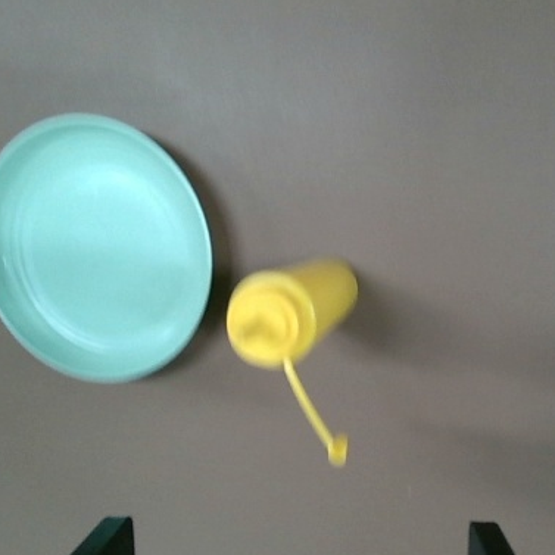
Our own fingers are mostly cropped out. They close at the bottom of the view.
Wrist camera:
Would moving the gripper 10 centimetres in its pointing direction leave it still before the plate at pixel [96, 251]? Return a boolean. True
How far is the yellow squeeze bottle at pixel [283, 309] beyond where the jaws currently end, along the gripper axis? 12.4 centimetres.
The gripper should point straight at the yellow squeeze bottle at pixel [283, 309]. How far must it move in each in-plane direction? Left 1.8 centimetres; up 5.4 centimetres.
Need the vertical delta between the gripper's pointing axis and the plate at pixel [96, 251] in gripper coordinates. Up 8.5 centimetres.
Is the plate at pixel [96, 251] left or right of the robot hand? Left.
